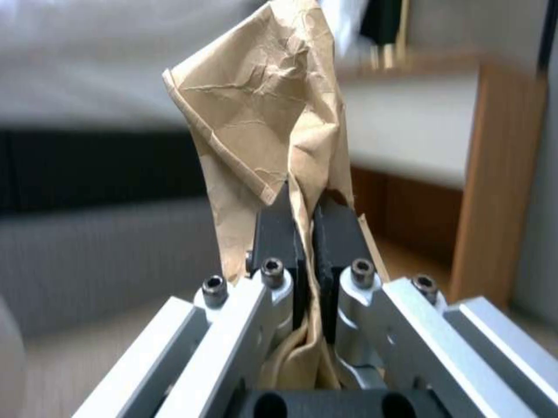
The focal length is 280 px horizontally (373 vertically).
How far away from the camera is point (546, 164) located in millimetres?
628

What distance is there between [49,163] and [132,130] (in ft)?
0.490

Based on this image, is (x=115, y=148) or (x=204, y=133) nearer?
(x=204, y=133)

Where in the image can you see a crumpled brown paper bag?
[274,115]

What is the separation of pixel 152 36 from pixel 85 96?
0.515ft

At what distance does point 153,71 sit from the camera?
584 mm

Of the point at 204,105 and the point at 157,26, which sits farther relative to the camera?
the point at 157,26

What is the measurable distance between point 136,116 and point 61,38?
0.151 metres

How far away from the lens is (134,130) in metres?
0.579

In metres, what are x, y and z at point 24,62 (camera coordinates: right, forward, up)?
(-0.438, 0.480, 0.191)

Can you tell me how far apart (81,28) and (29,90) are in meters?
0.120

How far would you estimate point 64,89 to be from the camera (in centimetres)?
51.2

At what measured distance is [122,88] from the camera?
1.837 feet

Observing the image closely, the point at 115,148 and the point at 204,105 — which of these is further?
the point at 115,148

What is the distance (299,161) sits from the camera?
123mm

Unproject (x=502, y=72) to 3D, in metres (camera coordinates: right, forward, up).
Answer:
(0.369, 0.460, 0.170)

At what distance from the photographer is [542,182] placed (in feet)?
2.090

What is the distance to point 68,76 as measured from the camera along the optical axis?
0.514 m
